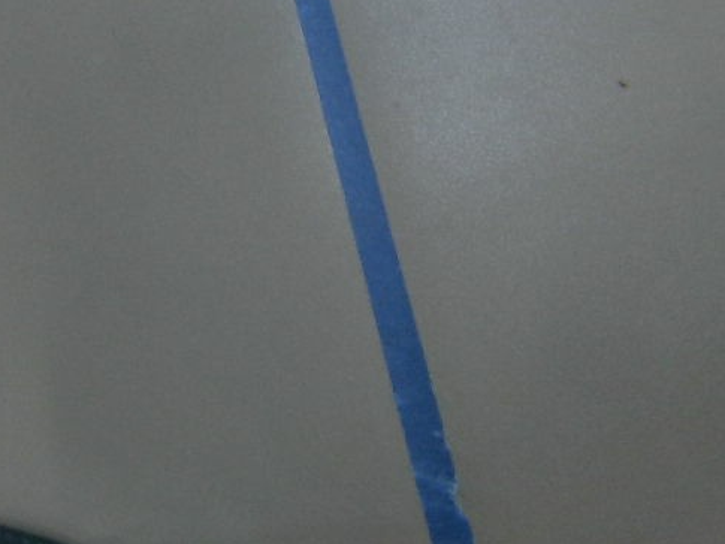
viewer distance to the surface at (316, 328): 7.3 in.
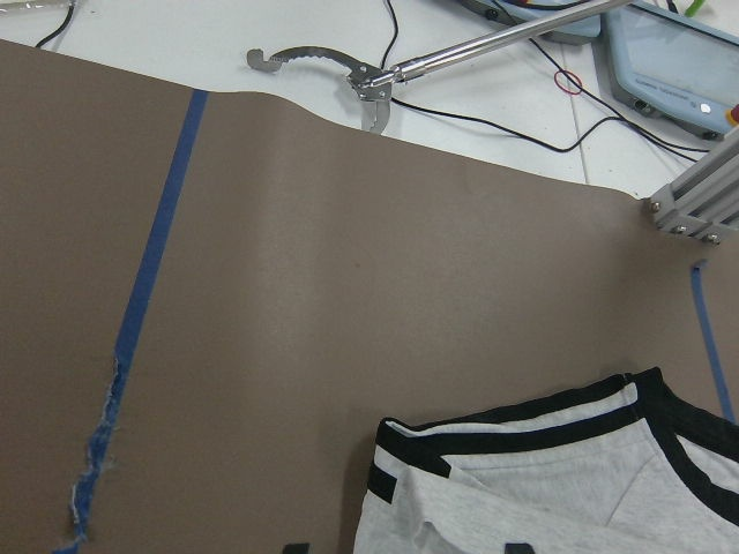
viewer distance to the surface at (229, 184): 13.5 in.
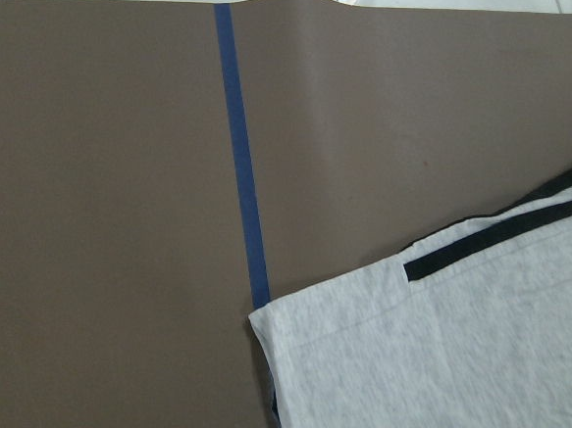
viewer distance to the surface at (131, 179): 9.9 in.
